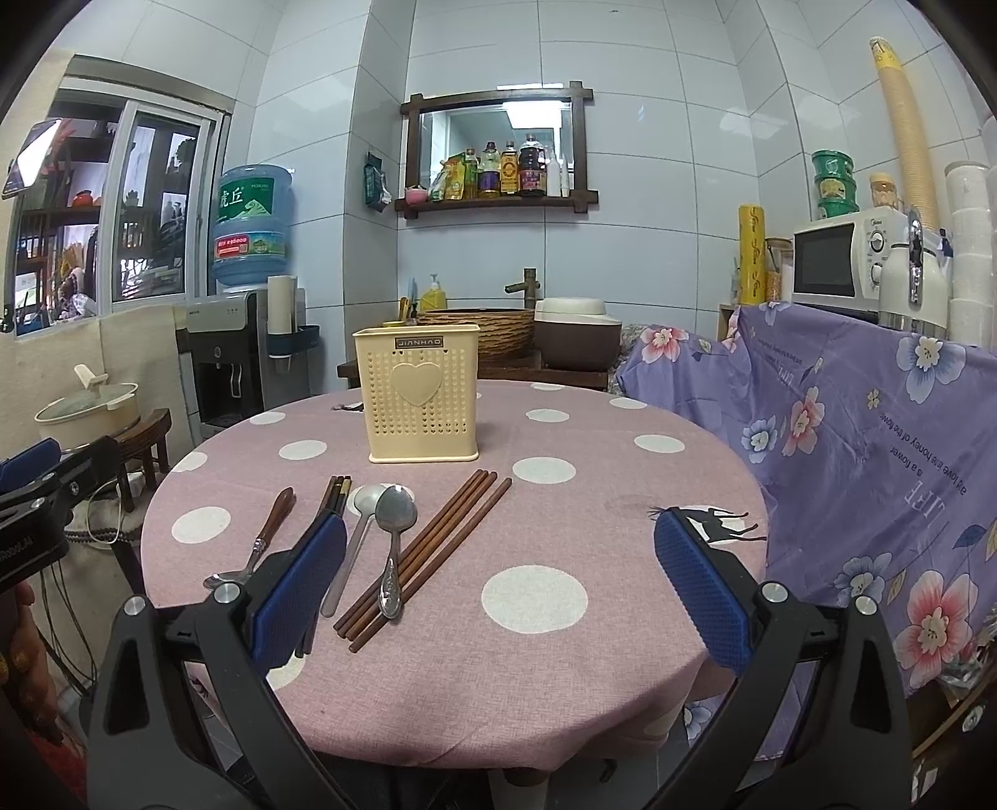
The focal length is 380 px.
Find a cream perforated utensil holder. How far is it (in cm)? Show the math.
Position in the image: (423, 392)
Edge pixels: (362, 396), (476, 392)
Apparent span = √((476 - 362)² + (396 - 392)²) = 114 px
Actual span ≈ 13.0 cm
Depth = focal length × actual span / apparent span = 380 × 13.0 / 114 = 43.3 cm
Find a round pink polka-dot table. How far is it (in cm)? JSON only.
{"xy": [622, 499], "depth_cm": 35.8}
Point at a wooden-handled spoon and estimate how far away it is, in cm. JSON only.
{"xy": [259, 542], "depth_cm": 25.9}
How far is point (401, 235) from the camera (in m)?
1.418
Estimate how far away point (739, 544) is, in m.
0.264
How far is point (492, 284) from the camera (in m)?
1.414
